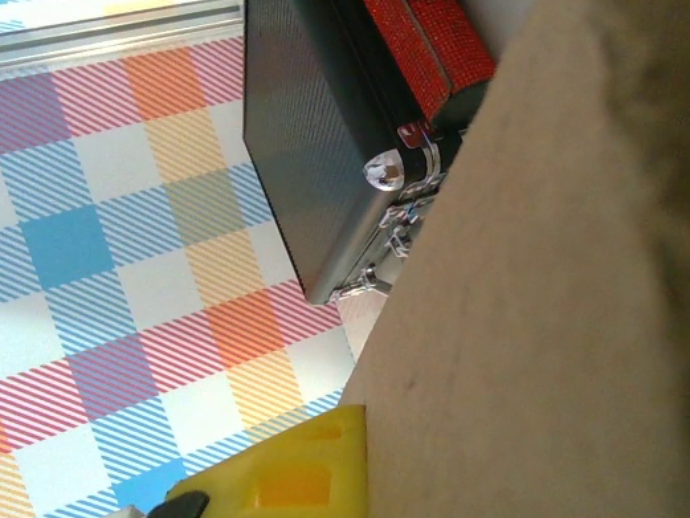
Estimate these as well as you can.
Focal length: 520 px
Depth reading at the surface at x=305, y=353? I'd say 29.3 in.
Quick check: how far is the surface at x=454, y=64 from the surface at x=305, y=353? Roughly 22.6 in in a straight line.
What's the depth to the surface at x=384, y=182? Estimated at 9.9 in.
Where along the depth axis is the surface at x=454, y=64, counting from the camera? 8.8 in or so.
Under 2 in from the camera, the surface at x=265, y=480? no
